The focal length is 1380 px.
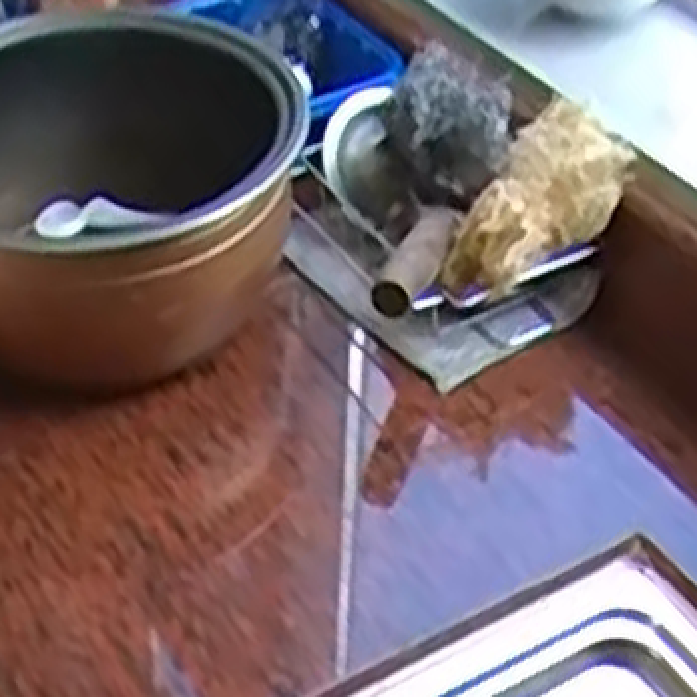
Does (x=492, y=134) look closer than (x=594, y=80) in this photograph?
Yes

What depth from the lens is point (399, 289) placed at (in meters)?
0.610

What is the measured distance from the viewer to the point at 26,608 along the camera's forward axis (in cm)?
56.8

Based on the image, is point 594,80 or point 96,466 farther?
point 594,80

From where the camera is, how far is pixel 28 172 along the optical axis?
0.722m

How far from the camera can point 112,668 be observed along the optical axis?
1.788 feet

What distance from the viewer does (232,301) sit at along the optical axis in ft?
2.123

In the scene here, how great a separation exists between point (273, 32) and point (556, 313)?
23.5 centimetres

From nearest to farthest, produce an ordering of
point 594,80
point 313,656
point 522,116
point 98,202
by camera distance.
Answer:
point 313,656 → point 98,202 → point 522,116 → point 594,80

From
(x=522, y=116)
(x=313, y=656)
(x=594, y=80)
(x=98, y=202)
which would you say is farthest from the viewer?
(x=594, y=80)

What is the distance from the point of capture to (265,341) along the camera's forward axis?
0.696 meters

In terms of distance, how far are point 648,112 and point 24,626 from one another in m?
0.465

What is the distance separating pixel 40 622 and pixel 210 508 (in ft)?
0.303

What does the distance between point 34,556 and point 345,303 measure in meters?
0.219

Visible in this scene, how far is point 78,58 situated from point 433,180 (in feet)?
0.650

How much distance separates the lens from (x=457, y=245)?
0.654m

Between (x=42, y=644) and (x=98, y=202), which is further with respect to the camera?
(x=98, y=202)

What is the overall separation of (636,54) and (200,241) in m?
0.313

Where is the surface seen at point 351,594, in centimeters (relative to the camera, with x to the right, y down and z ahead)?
(0.1, 10.3, 57.8)

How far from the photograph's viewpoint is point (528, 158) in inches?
26.02

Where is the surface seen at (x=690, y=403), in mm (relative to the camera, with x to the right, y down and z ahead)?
(156, 25, 649)

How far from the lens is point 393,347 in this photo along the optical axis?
0.675 m

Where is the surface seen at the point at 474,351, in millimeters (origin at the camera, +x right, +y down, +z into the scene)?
(62, 2, 688)
